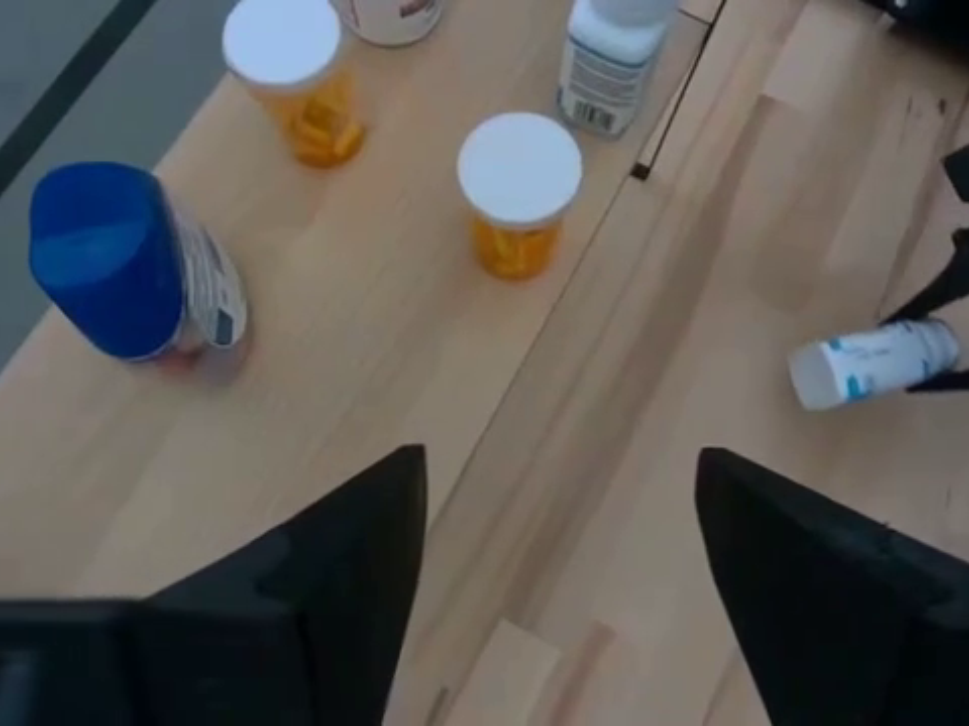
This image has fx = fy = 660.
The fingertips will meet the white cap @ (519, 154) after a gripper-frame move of 0.8 centimetres to the left, 4.8 centimetres up and 15.2 centimetres forward.
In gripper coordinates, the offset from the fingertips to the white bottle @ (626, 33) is 3.3 centimetres to the right, 9.2 centimetres up and 18.5 centimetres forward.
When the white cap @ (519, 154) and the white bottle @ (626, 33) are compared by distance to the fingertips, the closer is the white cap.
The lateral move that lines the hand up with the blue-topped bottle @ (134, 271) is 12.7 centimetres to the left.
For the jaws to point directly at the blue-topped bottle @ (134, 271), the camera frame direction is up.
